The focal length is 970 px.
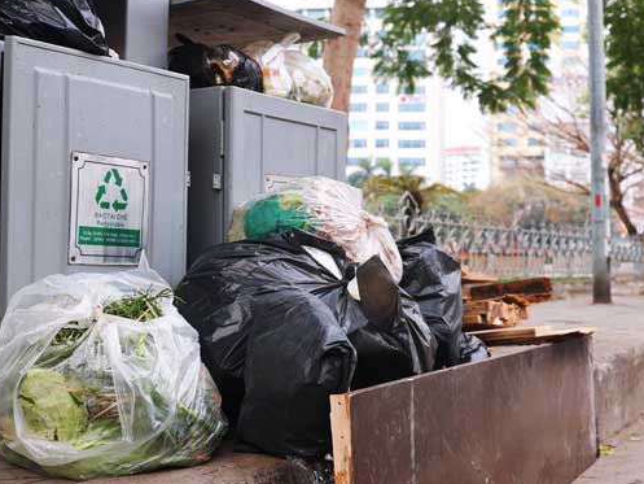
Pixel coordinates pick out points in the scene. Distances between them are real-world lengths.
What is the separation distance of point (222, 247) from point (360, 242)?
19.4 inches

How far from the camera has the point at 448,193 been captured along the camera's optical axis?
139 ft

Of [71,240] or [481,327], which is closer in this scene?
[71,240]

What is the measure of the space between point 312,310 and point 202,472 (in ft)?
1.57

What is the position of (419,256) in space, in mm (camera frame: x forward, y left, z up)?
(3402, -344, -49)

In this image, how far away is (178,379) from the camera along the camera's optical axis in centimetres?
246

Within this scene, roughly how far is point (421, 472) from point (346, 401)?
1.67 feet

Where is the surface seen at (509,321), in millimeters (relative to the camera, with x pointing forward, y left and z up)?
(4245, -831, -348)

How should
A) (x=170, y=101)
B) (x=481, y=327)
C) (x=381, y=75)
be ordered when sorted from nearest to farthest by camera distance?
(x=170, y=101)
(x=481, y=327)
(x=381, y=75)

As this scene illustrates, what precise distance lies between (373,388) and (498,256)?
9.65m

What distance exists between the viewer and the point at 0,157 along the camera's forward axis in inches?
116

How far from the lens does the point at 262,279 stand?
9.20 feet

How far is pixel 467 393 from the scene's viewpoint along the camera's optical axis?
297 centimetres

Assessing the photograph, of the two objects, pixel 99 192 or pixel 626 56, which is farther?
pixel 626 56

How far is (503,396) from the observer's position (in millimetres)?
3302

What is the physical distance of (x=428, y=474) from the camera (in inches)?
105

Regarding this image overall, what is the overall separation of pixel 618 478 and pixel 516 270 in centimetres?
848

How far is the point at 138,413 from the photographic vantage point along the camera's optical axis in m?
2.39

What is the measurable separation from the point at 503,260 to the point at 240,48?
27.2 ft

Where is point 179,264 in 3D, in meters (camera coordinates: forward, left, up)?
(3.49, 0.49, -0.07)

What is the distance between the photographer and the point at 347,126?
427 centimetres

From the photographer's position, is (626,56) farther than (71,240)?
Yes

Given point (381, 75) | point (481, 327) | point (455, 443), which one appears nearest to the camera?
point (455, 443)
